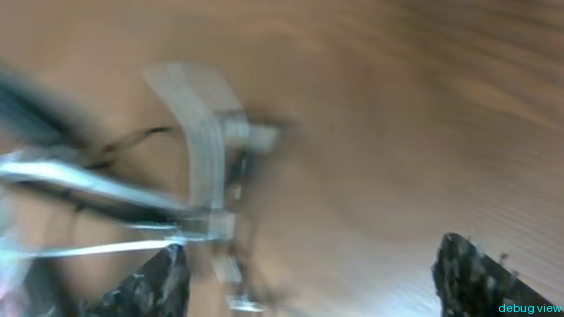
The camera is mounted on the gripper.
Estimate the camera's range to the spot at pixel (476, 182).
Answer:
24.8 cm
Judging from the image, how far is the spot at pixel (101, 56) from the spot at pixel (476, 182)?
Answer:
59.1 cm
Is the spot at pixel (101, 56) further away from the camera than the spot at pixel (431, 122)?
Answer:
Yes
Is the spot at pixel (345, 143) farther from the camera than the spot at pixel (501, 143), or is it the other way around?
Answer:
The spot at pixel (345, 143)
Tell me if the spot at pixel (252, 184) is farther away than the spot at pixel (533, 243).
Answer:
Yes
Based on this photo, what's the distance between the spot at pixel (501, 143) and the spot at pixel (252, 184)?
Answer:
20.5 cm
